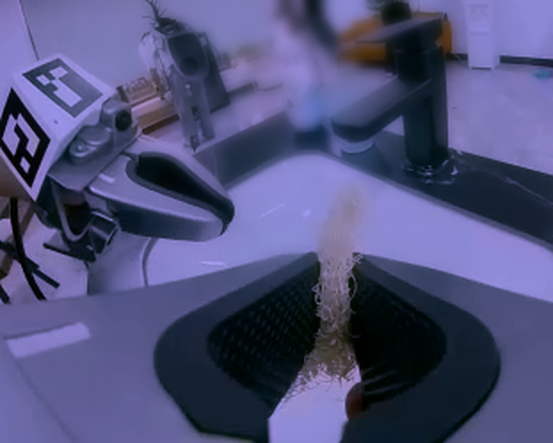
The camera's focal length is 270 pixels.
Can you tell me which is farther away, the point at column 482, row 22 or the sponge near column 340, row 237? the point at column 482, row 22
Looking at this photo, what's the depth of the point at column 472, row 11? 67.8 inches
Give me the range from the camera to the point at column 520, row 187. 8.8 inches
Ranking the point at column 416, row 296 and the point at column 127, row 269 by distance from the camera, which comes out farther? the point at column 127, row 269
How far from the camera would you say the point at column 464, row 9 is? 69.7 inches
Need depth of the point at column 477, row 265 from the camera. 8.6 inches
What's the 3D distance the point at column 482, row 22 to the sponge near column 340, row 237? 129.1 inches
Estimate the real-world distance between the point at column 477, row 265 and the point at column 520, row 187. 4.2 inches
